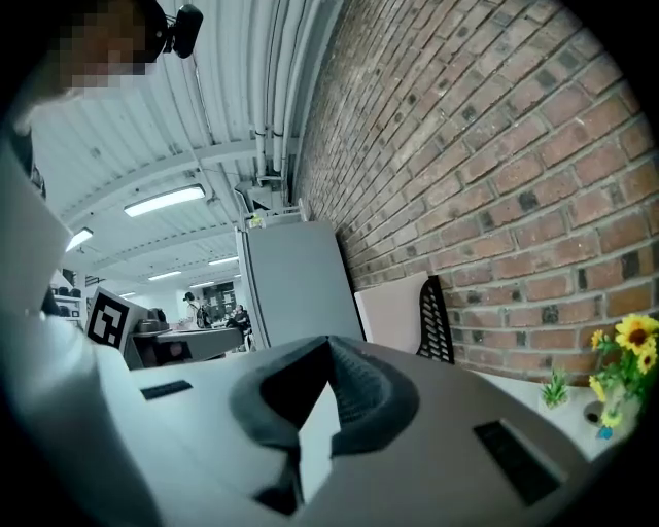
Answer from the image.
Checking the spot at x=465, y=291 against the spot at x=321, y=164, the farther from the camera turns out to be the spot at x=321, y=164.
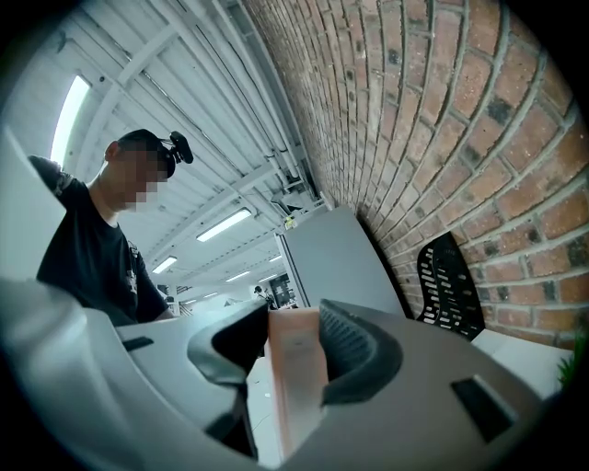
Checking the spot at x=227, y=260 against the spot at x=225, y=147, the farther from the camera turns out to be the spot at x=227, y=260.
